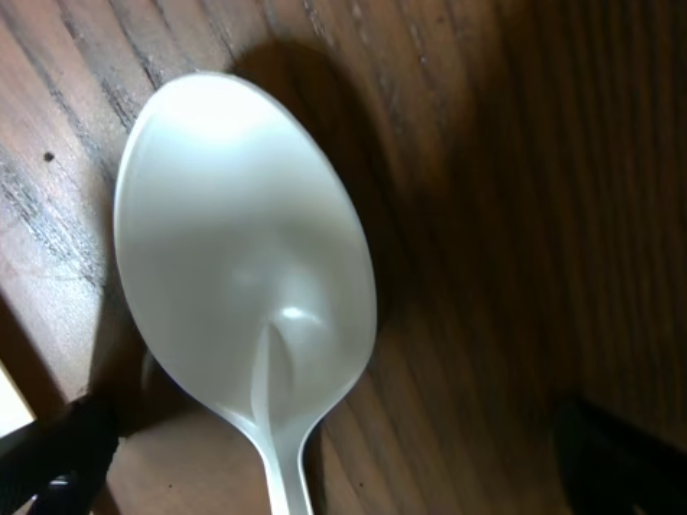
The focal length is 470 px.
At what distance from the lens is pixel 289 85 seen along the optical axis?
0.067 metres

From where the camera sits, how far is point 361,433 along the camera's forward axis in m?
0.098

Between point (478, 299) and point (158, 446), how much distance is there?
0.073 meters

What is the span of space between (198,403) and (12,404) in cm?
3.6

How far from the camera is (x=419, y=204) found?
76 millimetres

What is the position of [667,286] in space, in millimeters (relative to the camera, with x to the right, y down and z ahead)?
(57, 5, 84)

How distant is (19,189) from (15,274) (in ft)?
0.054

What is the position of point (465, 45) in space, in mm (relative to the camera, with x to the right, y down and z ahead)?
(17, -30, 66)

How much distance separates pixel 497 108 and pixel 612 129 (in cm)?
1.8

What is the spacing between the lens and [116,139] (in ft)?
0.227

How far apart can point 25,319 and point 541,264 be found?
93 mm

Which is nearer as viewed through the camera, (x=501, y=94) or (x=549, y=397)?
(x=501, y=94)

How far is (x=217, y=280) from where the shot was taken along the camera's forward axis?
3.03 inches

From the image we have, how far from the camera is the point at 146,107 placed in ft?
0.216

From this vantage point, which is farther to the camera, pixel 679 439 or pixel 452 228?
pixel 679 439

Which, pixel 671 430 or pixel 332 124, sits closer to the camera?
pixel 332 124

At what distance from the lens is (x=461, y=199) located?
0.248ft

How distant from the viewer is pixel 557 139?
7.2cm

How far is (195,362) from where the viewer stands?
8.3 centimetres

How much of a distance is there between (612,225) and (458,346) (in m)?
0.033

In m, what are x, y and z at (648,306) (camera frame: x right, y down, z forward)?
(0.055, 0.009, 0.086)
